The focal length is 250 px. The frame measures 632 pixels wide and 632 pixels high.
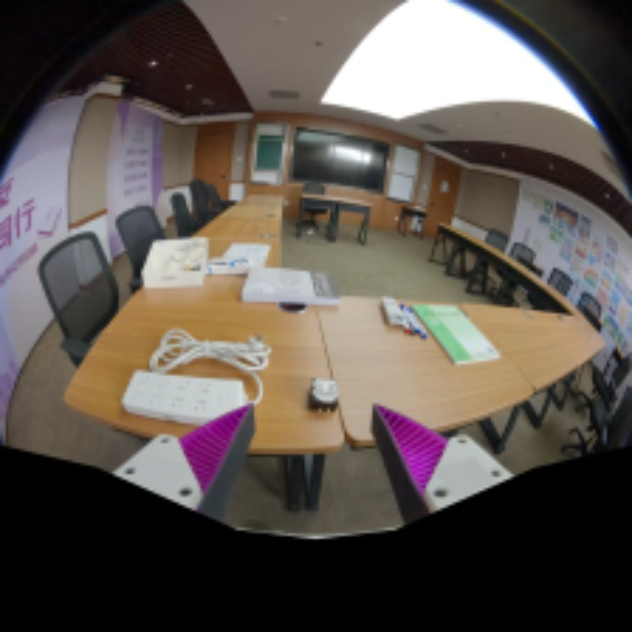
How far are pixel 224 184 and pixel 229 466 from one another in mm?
6044

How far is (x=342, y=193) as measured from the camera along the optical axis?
17.276 ft

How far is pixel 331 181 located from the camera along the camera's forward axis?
5.09 m

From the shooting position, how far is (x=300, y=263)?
10.138 feet

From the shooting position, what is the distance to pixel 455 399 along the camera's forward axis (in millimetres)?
452

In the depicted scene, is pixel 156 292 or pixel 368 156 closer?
pixel 156 292

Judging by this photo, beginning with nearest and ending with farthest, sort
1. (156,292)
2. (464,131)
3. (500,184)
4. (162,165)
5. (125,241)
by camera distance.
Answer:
(156,292) → (125,241) → (464,131) → (162,165) → (500,184)

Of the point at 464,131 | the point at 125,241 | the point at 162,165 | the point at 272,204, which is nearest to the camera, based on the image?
the point at 125,241

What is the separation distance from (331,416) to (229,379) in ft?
0.66

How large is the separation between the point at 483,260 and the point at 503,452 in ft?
9.28

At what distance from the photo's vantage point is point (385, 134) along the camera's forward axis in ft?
14.85

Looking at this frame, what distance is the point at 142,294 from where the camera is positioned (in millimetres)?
644

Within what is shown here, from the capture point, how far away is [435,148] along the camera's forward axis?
4776mm

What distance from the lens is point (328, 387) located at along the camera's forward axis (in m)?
0.42

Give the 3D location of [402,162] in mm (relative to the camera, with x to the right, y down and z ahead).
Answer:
(2105, -3760, 4957)

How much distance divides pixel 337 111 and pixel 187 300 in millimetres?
5234

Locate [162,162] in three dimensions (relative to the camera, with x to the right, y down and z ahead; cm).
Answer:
(-292.8, -290.2, 327.0)

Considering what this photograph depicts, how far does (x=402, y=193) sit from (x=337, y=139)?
210.1cm

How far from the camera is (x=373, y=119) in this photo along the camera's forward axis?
3.92m

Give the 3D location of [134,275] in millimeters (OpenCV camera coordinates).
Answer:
(-1125, -247, 1199)

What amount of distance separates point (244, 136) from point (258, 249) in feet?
16.82

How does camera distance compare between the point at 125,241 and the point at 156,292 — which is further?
the point at 125,241

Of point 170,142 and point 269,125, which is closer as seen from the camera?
point 170,142
